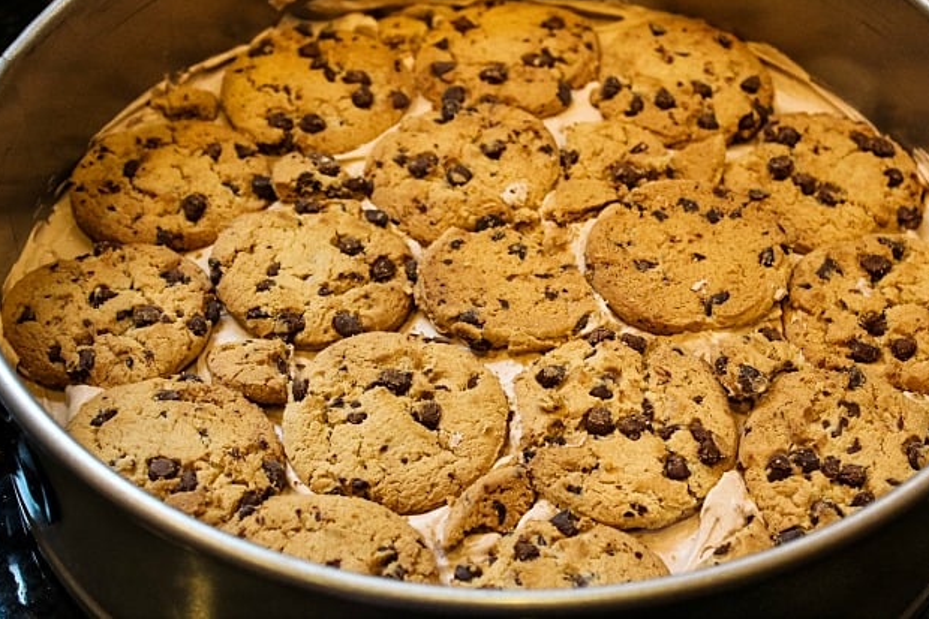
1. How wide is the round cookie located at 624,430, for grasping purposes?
About 4.9 cm
